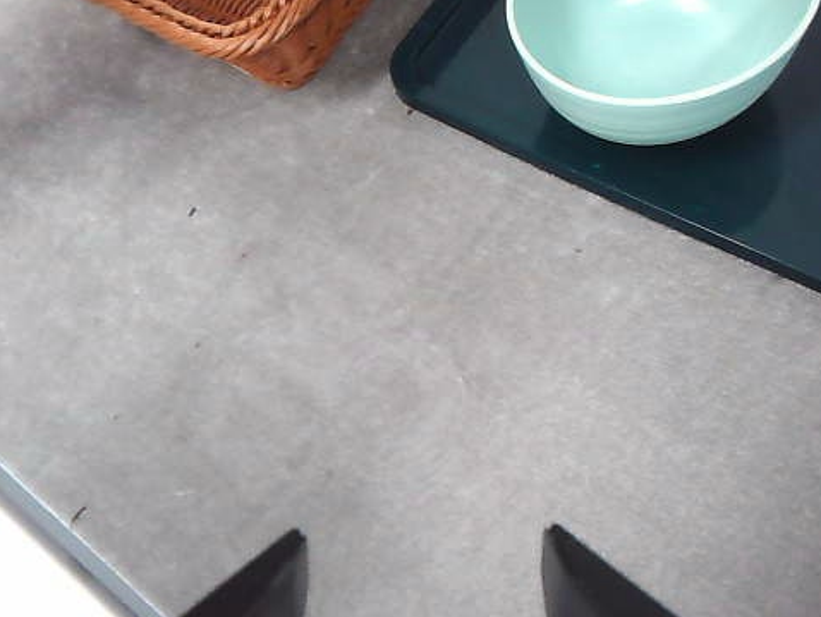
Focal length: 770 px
### How far is it from the fingertips to the tray at (820, 183)? Give it in millimeters.
About 274 mm.

### How far is it from the fingertips to the bowl at (665, 35)? Give it in millimeters.
About 321 mm.

